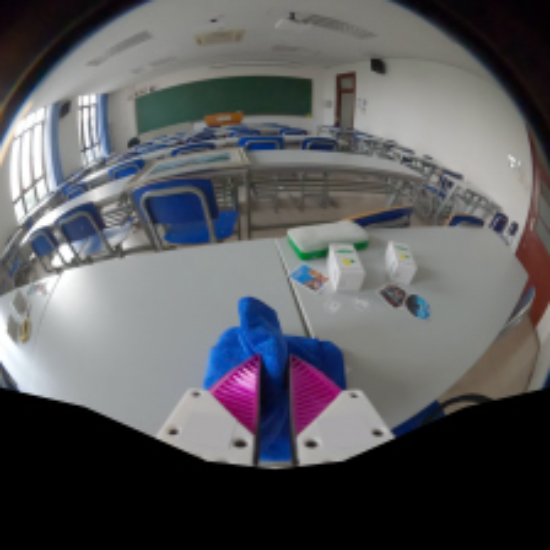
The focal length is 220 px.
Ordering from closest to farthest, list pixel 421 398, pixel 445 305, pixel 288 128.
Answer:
pixel 421 398, pixel 445 305, pixel 288 128

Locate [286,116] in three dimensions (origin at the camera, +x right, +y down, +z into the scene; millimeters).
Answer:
(337, -4969, 5424)

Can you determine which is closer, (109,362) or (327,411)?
(327,411)

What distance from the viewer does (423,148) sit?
2717 mm

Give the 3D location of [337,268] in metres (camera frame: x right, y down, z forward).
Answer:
(0.097, -0.008, 0.327)

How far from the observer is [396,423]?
178 millimetres

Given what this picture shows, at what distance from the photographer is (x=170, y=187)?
27.85 inches

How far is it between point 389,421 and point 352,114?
664.4 centimetres

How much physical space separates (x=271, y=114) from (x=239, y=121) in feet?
5.205

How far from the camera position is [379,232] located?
19.25 inches

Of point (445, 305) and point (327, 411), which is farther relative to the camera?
point (445, 305)

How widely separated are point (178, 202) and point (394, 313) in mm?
823

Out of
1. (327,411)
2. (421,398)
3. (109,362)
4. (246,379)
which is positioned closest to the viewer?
(327,411)

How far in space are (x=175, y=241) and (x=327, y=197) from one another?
1913 millimetres

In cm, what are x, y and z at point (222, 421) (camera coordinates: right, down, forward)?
(-2.3, 6.3, 7.4)

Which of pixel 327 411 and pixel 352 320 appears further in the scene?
pixel 352 320

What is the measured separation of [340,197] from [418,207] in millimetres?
1403

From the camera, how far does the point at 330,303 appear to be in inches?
12.78

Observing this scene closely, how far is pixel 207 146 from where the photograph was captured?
4.744ft

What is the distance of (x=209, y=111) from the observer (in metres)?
4.744

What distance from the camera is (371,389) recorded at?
219mm

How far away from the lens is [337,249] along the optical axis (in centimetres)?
35.6

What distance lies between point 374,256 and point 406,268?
3.44 inches
